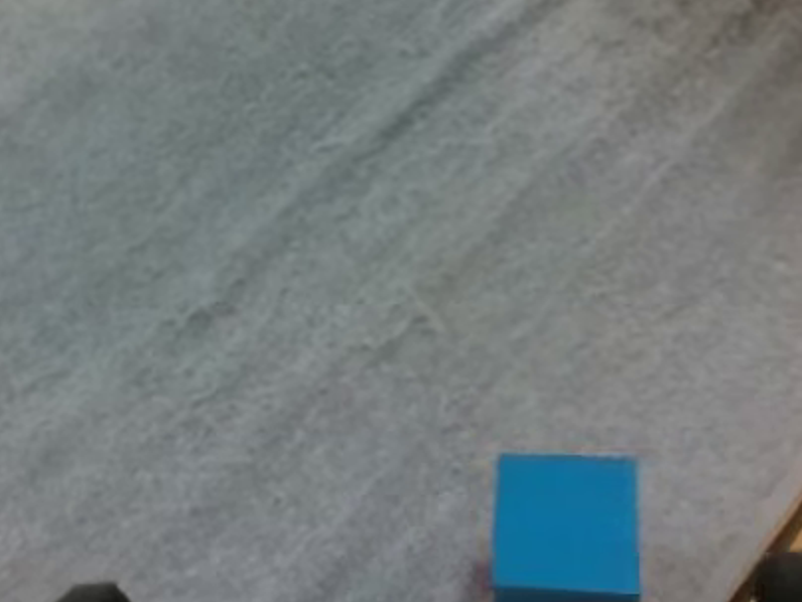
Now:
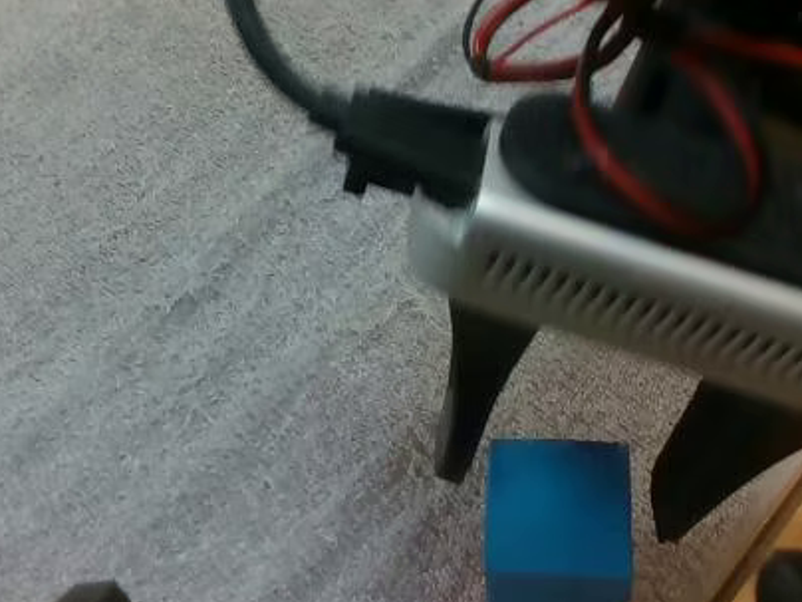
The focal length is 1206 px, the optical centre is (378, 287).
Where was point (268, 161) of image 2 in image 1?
[284, 178]
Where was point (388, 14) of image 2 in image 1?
[403, 31]
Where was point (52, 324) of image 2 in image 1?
[68, 339]
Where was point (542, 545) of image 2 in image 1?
[546, 563]
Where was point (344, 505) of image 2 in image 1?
[354, 520]
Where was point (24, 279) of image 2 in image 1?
[42, 293]
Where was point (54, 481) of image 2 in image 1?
[68, 494]
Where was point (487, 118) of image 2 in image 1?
moved
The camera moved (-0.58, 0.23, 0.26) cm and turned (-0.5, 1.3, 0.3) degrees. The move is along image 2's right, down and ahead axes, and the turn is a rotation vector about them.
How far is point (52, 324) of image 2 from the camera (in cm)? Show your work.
In image 1: (68, 339)
Lens distortion: small
Without the rotation = (68, 339) rotated by (0.5, -1.3, -0.3) degrees = (39, 330)
Shift in x = 39 − 52 = -13 px
Pixels from centre = 39 − 378 = -339 px
Depth = (focal length × move right − pixels from centre × move ahead) ÷ shift = (1206 × (-0.58) − (-339) × 0.26) ÷ (-13) = (-699.48 − (-88.14)) ÷ (-13) = -611.34 ÷ (-13) = 47.0 cm
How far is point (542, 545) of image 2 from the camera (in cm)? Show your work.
In image 1: (546, 563)
Lens distortion: small
Without the rotation = (546, 563) rotated by (0.5, -1.3, -0.3) degrees = (519, 550)
Shift in x = 519 − 542 = -23 px
Pixels from centre = 519 − 378 = 141 px
Depth = (focal length × move right − pixels from centre × move ahead) ÷ shift = (1206 × (-0.58) − 141 × 0.26) ÷ (-23) = (-699.48 − 36.66) ÷ (-23) = -736.14 ÷ (-23) = 32.0 cm
